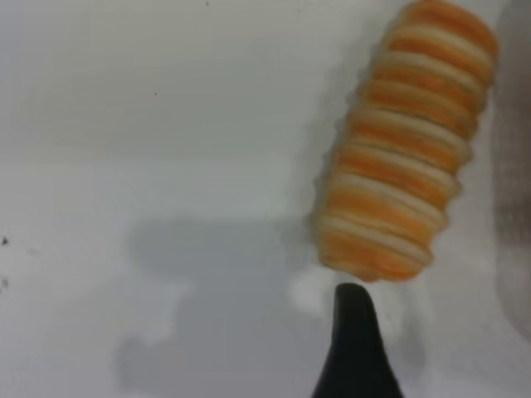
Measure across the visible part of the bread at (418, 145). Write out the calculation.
True size ≈ 6.1 cm
Edge pixels: (347, 119), (465, 163)
Size in pixels = √((465 - 347)² + (163 - 119)²) = 126 px
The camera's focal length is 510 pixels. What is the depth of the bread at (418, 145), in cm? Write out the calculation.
Depth = focal length · true size / size in pixels = 510 · 6.1 / 126 = 24.7 cm
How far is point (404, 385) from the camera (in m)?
0.265
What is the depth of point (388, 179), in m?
0.239
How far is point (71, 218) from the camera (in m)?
0.262
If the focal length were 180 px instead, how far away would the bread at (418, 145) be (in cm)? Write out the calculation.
Depth = focal length · true size / size in pixels = 180 · 6.1 / 126 = 8.7 cm
